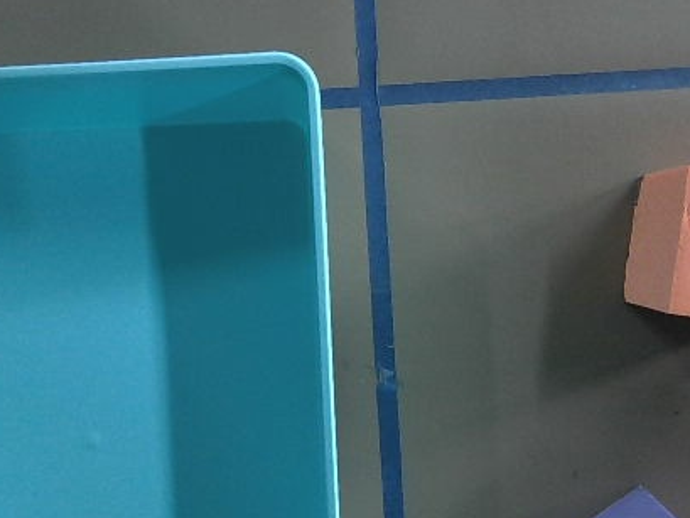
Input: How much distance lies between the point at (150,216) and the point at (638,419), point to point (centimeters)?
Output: 25.5 cm
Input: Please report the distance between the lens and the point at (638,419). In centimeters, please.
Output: 38.0 cm
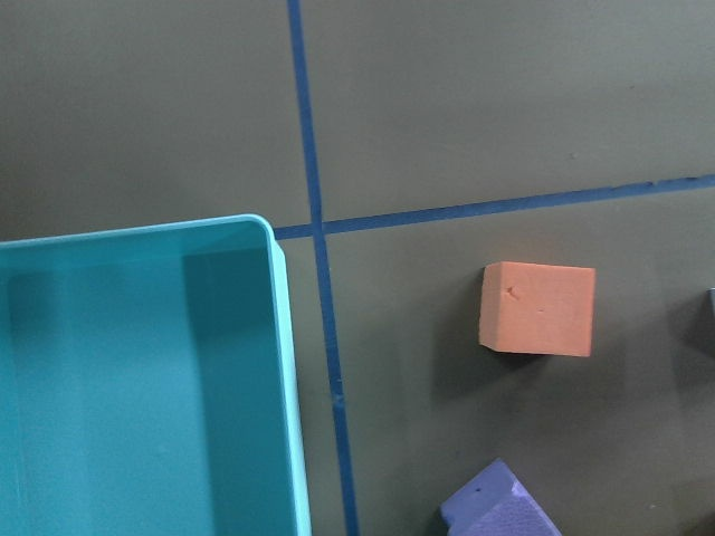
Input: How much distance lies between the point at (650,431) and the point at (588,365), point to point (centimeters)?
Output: 7.1 cm
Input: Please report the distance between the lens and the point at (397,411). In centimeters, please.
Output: 40.9 cm
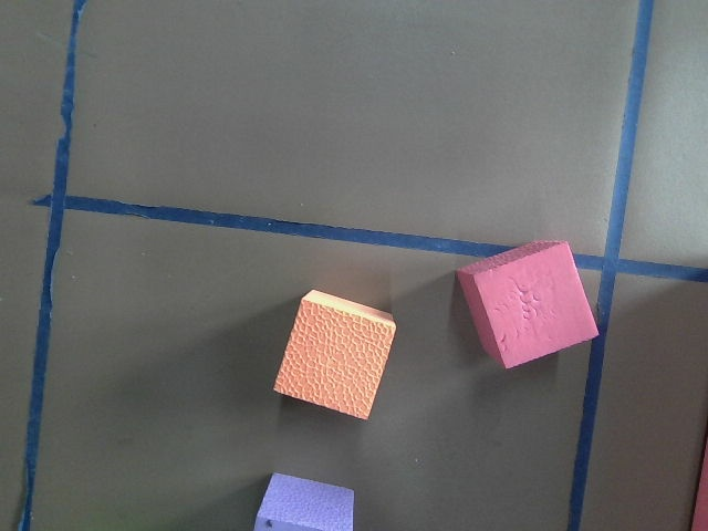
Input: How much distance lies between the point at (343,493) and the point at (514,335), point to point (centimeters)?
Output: 16.8 cm
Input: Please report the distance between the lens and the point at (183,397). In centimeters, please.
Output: 37.1 cm
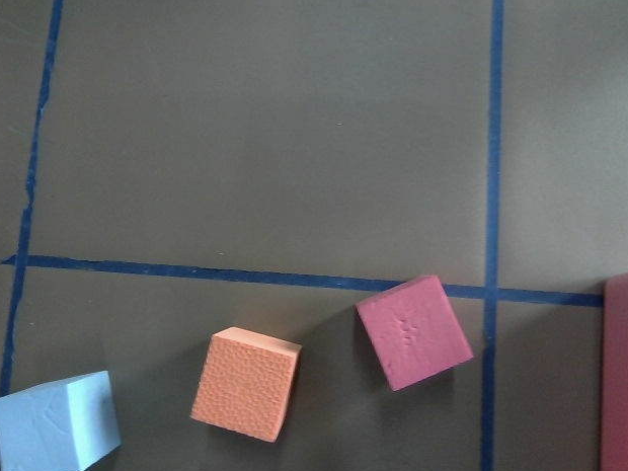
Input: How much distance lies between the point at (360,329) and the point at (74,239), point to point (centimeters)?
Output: 25.7 cm
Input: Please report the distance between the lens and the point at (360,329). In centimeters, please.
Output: 38.1 cm
